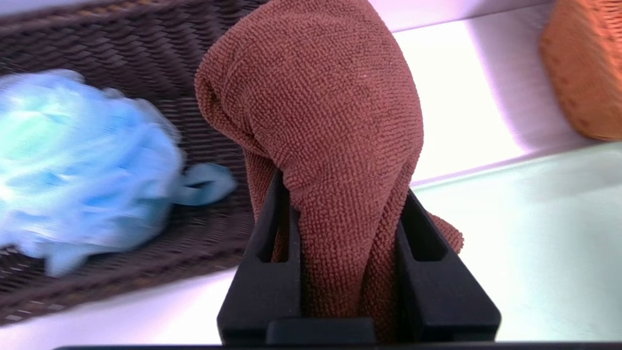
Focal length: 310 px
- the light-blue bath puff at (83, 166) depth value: 0.184 metres
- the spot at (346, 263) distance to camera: 0.078 metres
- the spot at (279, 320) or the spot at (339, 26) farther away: the spot at (339, 26)
